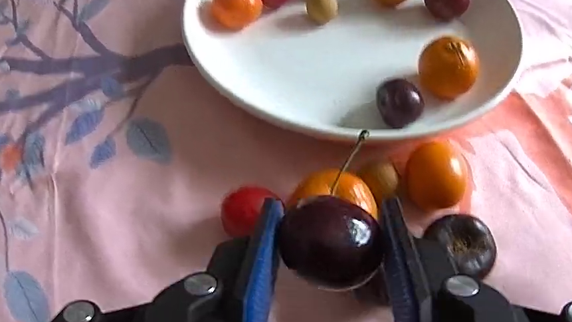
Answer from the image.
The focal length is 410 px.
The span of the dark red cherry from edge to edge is 1.1 in.
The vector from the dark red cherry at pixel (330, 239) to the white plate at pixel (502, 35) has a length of 9.9 in.
